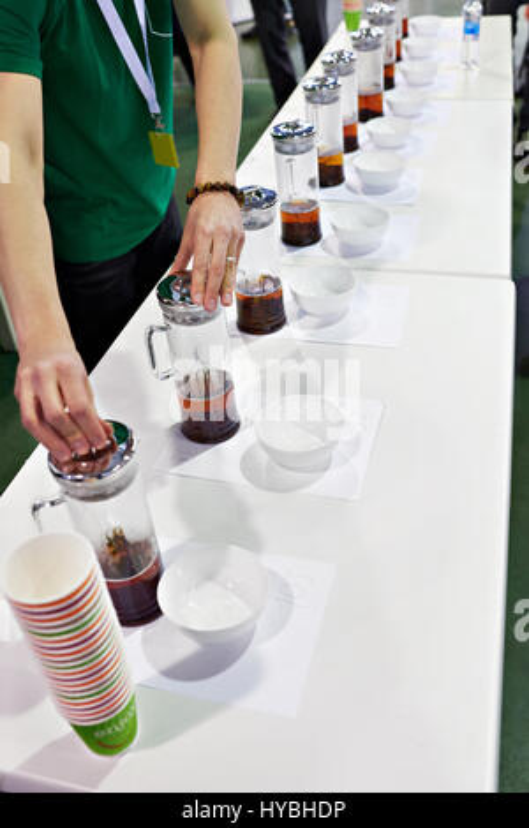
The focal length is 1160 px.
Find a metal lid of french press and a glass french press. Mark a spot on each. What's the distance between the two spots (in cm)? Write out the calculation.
Metal lid of french press: at (97, 460), depth: about 107.6 cm
Glass french press: at (113, 522), depth: about 113.1 cm
Difference across the image: about 6.3 cm
Depth difference = 113.1 - 107.6 = 5.5 cm
Total distance = sqrt(difference across the image^2 + depth difference^2) = sqrt(6.3^2 + 5.5^2) = 8.4 cm
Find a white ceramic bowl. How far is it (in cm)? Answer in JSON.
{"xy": [214, 592], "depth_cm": 114.9}
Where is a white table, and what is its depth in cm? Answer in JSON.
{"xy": [443, 189], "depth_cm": 187.3}
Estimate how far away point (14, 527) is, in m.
1.27
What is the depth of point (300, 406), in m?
1.36
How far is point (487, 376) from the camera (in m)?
1.40
